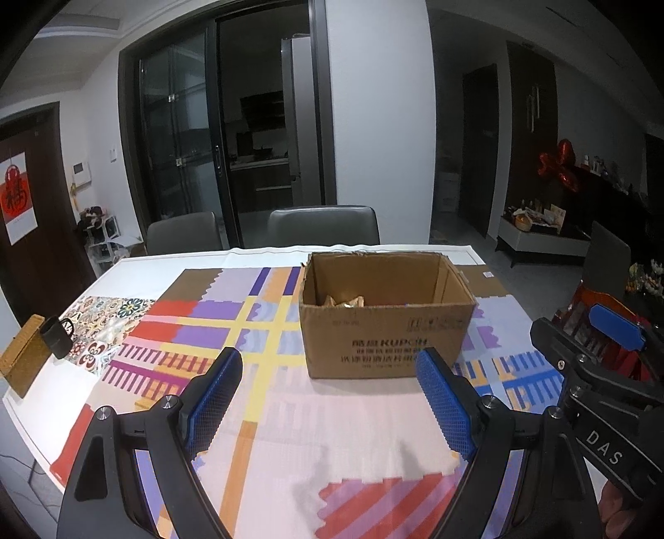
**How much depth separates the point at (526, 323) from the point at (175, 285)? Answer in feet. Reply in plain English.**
Depth-wise, the point at (175, 285) exceeds the point at (526, 323) by 0.7 ft.

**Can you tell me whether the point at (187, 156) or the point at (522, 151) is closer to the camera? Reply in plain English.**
From the camera's viewpoint, the closer of the point at (187, 156) and the point at (522, 151) is the point at (187, 156).

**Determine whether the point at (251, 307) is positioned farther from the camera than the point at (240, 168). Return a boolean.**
False

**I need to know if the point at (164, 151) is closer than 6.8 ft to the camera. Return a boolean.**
True

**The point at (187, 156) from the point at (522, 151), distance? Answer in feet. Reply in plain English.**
Between the point at (187, 156) and the point at (522, 151), the distance is 9.5 ft.

